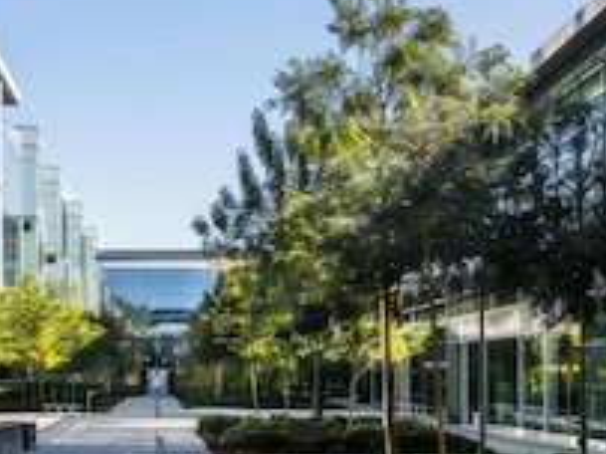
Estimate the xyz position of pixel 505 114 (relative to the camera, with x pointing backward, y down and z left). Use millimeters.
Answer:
(-20055, -1577, -2831)

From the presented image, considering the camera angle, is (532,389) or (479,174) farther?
(532,389)

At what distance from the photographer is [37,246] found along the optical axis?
253 ft

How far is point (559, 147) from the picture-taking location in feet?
62.6

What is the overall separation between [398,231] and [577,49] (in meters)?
21.9

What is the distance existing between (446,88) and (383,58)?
125 cm

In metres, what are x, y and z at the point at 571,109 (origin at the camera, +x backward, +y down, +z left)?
(-19.21, -1.58, -3.57)

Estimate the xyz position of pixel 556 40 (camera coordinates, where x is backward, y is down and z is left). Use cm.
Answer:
(-3681, -480, -645)

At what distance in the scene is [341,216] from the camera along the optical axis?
16.6 metres

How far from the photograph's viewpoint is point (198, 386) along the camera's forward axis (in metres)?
72.9

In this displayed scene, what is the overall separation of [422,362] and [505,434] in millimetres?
9760

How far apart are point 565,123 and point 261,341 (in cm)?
1706

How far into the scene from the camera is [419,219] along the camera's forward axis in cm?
1524

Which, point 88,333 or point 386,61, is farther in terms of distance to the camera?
point 88,333

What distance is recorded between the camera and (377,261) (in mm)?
15720

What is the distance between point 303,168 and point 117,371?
4811 centimetres

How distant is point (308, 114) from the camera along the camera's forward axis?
24813mm

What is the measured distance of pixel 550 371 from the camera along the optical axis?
36446 mm

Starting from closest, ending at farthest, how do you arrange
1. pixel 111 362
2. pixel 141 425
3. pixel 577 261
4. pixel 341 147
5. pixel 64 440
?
pixel 577 261
pixel 341 147
pixel 64 440
pixel 141 425
pixel 111 362

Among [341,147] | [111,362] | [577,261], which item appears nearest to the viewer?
[577,261]

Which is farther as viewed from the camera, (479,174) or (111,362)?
(111,362)

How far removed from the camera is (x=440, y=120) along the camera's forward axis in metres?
16.7

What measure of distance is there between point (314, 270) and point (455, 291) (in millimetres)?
5704
